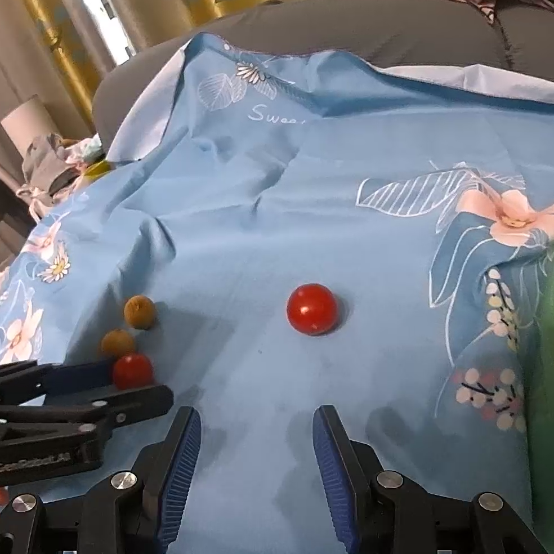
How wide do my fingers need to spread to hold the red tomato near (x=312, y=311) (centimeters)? 3.0 cm
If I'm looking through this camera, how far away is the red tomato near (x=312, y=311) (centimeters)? 19.8 cm
